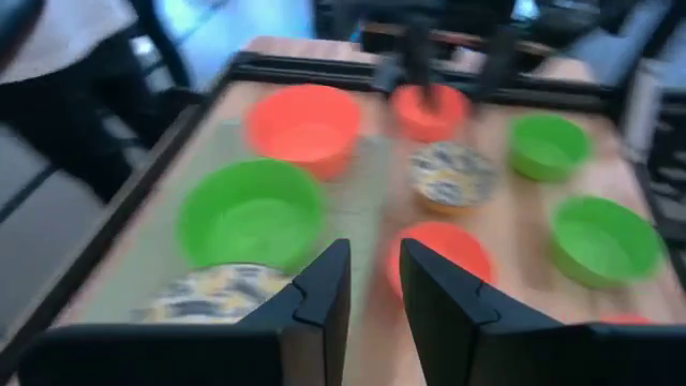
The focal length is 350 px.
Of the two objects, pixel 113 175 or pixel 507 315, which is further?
pixel 113 175

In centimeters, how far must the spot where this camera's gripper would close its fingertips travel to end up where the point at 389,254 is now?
35.2

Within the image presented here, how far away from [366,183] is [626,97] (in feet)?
1.524

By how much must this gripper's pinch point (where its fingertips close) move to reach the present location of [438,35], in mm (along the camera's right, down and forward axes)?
(77, -168, 211)

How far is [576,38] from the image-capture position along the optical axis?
0.298 metres

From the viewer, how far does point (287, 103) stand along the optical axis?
39.1 cm

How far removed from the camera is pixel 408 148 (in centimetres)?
58.0

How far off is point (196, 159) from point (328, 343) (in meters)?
0.583

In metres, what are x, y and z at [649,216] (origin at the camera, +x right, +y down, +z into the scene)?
(0.421, 0.027, 0.475)

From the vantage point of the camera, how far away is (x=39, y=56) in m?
0.674

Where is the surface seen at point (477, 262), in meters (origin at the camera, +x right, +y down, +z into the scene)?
(0.154, 0.076, 0.404)

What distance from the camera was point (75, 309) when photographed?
1.382 ft

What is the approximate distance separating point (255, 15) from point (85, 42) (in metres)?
2.432

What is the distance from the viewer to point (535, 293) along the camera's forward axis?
41.3 cm

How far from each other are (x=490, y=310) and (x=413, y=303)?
0.031m

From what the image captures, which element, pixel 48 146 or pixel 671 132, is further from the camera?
pixel 48 146

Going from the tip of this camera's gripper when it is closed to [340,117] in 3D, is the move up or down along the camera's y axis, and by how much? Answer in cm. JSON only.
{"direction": "up", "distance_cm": 10.5}

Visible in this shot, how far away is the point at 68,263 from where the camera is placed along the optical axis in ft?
1.481

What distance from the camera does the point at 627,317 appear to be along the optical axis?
0.388m

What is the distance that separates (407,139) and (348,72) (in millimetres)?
226

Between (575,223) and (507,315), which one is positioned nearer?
(507,315)

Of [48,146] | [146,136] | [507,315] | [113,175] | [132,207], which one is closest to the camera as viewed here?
[507,315]

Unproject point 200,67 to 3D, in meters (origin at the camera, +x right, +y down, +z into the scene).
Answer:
(-0.992, -0.891, 2.371)

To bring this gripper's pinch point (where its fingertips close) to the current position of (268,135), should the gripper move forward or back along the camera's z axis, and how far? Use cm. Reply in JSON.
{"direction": "forward", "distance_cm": 26.1}

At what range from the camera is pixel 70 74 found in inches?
29.83

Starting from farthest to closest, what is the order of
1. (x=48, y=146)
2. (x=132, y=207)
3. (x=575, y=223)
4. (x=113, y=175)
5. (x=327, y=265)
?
(x=113, y=175) → (x=48, y=146) → (x=132, y=207) → (x=575, y=223) → (x=327, y=265)

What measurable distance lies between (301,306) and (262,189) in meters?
0.291
